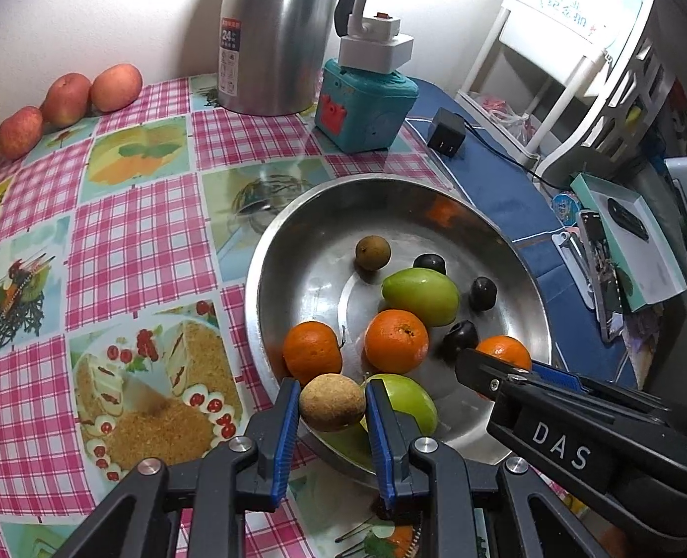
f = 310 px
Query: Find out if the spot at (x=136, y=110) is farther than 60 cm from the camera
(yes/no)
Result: No
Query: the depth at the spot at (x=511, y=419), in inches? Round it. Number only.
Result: 3
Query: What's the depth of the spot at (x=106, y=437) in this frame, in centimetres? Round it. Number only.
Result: 12
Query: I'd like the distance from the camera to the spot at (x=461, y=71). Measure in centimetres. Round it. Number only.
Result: 51
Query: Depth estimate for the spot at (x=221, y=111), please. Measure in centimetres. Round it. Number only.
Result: 30
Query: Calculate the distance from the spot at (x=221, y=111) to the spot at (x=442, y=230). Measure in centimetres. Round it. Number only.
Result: 28
